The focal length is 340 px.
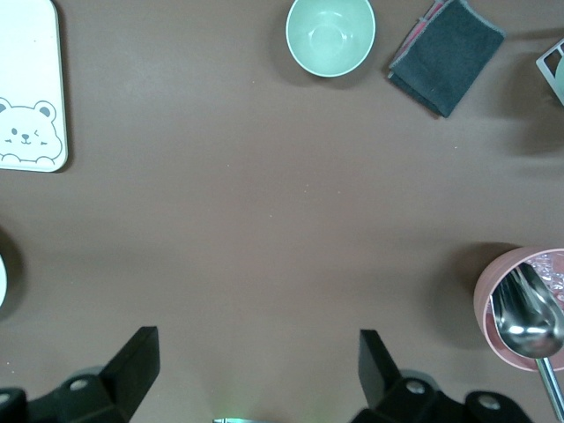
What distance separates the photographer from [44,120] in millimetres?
537

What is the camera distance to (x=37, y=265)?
0.592m

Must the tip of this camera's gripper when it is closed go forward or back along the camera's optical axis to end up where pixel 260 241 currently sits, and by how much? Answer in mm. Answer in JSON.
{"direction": "forward", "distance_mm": 406}

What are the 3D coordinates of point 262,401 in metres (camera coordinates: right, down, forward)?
(-0.041, 0.353, 0.634)

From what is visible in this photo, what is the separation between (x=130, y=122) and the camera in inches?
21.07

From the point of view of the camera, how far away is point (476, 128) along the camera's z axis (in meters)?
0.522

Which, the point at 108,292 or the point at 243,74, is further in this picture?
the point at 108,292

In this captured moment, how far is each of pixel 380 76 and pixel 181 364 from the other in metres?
0.598

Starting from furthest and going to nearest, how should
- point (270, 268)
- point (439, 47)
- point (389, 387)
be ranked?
point (270, 268) > point (439, 47) > point (389, 387)

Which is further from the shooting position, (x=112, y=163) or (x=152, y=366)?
(x=112, y=163)

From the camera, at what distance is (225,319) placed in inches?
23.68

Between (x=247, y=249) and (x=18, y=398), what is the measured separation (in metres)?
0.472

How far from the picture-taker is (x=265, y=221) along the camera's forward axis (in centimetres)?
56.2

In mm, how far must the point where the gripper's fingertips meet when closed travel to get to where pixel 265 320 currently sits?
455

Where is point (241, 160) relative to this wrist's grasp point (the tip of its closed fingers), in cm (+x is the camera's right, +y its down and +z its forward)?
(-5.8, -14.3, 37.9)

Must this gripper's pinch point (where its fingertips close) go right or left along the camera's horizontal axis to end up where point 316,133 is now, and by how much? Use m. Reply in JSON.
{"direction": "right", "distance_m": 0.061}

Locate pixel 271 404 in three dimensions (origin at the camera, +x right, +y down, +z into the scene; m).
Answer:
(-0.023, 0.358, 0.635)

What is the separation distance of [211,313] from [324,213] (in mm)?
266

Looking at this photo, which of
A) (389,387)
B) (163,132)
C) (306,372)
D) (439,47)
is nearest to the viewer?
(389,387)

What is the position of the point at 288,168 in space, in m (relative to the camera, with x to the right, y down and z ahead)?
(0.007, -0.070, 0.543)

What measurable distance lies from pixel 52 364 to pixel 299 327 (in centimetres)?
46.8

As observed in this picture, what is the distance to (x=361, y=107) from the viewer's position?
0.521m

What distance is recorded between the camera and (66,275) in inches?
23.37

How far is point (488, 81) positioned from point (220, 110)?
1.337 ft

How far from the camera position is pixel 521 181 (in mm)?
536

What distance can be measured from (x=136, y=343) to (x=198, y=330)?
1.677ft
